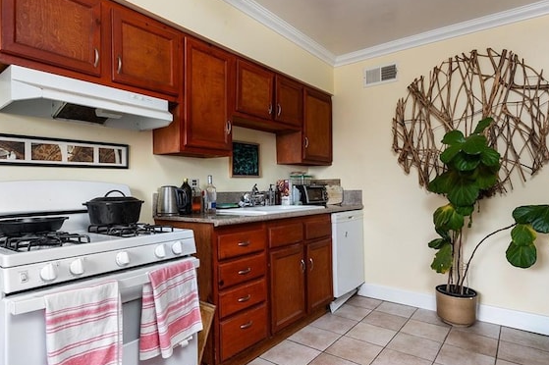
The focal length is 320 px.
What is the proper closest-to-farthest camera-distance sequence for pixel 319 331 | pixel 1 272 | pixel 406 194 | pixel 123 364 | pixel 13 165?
1. pixel 1 272
2. pixel 123 364
3. pixel 13 165
4. pixel 319 331
5. pixel 406 194

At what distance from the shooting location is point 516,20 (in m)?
2.71

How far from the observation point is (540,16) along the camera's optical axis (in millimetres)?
2629

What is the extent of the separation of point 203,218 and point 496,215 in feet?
7.94

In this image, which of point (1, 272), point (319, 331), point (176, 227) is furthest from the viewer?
point (319, 331)

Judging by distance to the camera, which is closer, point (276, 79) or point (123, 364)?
point (123, 364)

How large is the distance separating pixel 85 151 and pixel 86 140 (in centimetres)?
6

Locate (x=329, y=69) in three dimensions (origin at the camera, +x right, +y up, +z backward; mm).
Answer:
(599, 1243, -3575)

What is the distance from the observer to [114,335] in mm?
1195

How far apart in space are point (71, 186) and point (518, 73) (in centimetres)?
335

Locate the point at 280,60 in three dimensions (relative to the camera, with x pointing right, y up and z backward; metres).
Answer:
(0.05, 1.07, -2.83)

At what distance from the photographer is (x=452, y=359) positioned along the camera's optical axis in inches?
85.1

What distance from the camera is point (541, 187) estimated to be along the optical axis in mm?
2611

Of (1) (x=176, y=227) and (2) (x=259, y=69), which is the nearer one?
(1) (x=176, y=227)

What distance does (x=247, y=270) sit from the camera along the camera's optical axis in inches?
80.8

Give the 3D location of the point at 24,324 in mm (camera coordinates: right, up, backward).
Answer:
(-811, -459, -1025)

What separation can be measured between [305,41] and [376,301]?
2.63 metres

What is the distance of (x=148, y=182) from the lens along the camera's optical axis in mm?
2138

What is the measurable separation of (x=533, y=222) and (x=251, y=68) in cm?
229

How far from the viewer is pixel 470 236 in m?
2.88

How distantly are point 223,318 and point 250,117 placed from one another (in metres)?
1.48

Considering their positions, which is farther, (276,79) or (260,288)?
(276,79)

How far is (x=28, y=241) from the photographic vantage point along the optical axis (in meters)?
1.21
